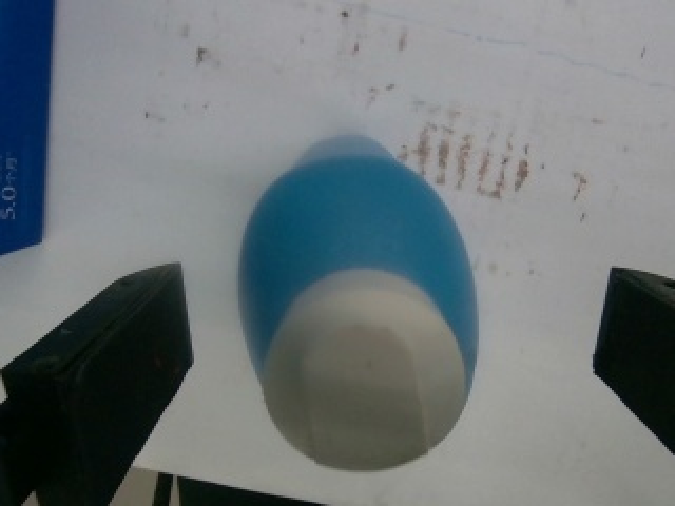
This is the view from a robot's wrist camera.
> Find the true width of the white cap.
~3.2 cm
